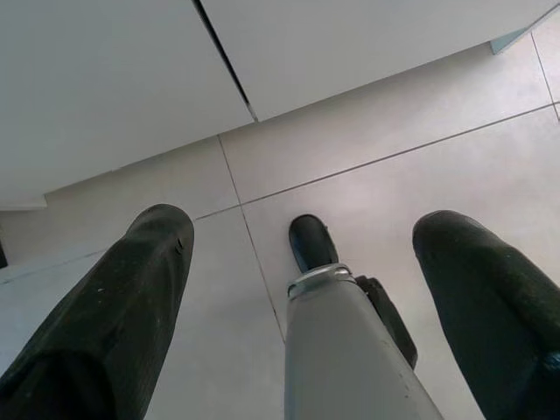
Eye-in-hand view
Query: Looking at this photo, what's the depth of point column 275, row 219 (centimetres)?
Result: ~61.7 centimetres
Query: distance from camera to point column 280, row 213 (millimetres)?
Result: ~616 millimetres
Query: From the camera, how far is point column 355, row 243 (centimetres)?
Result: ~61.1 centimetres
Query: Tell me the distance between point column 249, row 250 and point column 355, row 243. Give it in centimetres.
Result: ~18.3 centimetres
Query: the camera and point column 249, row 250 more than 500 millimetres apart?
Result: Yes
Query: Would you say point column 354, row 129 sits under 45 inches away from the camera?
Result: Yes
